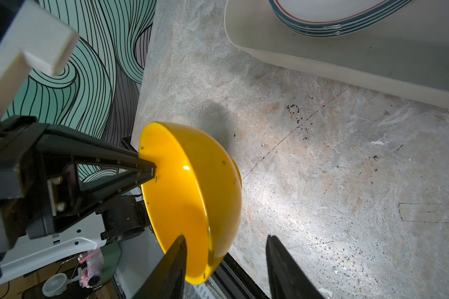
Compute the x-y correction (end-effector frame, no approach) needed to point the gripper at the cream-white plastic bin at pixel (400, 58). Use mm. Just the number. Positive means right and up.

(194, 87)

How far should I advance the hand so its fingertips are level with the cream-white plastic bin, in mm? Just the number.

143

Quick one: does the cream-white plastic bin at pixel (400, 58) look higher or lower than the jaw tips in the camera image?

higher

